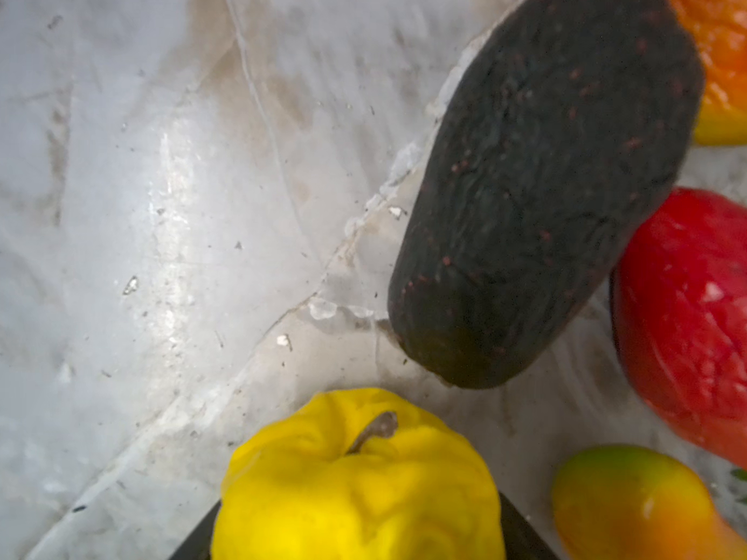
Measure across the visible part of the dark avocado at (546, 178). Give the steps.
True span ~ 4.4 cm
Edge pixels: (447, 109), (630, 236)
Span in the image = sqrt((630 - 447)**2 + (236 - 109)**2) = 223 px
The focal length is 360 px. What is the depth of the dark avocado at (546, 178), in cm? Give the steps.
Distance = focal length * true span / span in the image = 360 * 4.4 / 223 = 7.1 cm
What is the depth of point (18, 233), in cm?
10.3
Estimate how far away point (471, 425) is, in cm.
12.0
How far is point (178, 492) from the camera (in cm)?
11.4
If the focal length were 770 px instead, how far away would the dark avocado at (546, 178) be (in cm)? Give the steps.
Distance = focal length * true span / span in the image = 770 * 4.4 / 223 = 15.2 cm
